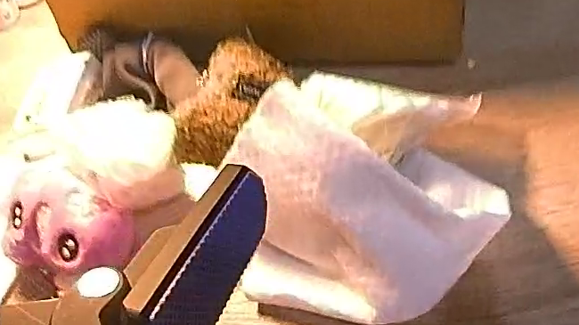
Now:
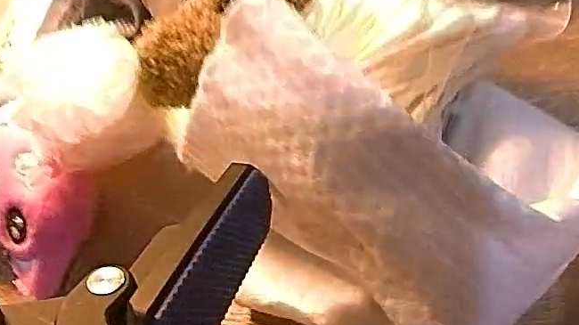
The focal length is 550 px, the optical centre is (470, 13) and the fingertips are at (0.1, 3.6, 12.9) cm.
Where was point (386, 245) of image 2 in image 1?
[363, 239]
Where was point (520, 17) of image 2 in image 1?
[446, 105]
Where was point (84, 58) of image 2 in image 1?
[129, 126]
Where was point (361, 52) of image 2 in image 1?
[343, 124]
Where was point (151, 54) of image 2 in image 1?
[185, 124]
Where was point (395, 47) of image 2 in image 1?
[362, 123]
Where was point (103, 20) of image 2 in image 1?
[134, 98]
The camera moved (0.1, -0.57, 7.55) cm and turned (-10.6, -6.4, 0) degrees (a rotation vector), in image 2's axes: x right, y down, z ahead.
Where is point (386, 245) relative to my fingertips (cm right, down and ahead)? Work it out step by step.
Match in image 1: (363, 239)
Lens distortion: large, but it mostly cancels out here
Without the rotation = (363, 239) rotated by (10.6, 6.4, 0) degrees = (430, 125)
Disparity in y = 125 − 245 = -120 px
Pixels from centre = 125 − 13 = 112 px
Depth = (focal length × move down − pixels from centre × move ahead) / disparity = (550 × (-0.57) − 112 × 7.55) / (-120) = (-313.5 − 845.6) / (-120) = -1159.1 / (-120) = 9.7 cm
Right of the camera ≈ -1.6 cm
Down from the camera ≈ 4.4 cm
From the fingertips = (right, down, depth) − fingertips = (-1.6, 4.4, 9.7) − (0.1, 3.6, 12.9) = (-1.7, 0.8, -3.2) cm
Between the fingers? maybe
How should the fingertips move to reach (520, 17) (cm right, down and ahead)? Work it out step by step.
Match in image 1: (446, 105)
Lens distortion: small
Without the rotation = (446, 105) rotated by (10.6, 6.4, 0) degrees = (508, 2)
Disparity in y = 2 − 17 = -15 px
Pixels from centre = 2 − 13 = -11 px
Depth = (focal length × move down − pixels from centre × move ahead) / disparity = (550 × (-0.57) − (-11) × 7.55) / (-15) = (-313.5 − (-83.05)) / (-15) = -230.45 / (-15) = 15.4 cm
Right of the camera = (x − centre x) × depth / focal length = (520 − 470) × 15.4 / 550 = 1.4 cm
Down from the camera = (y − centre y) × depth / focal length = (17 − 13) × 15.4 / 550 = 0.1 cm
From the fingertips = (right, down, depth) − fingertips = (1.4, 0.1, 15.4) − (0.1, 3.6, 12.9) = (1.3, -3.5, 2.5) cm
Between the fingers? no
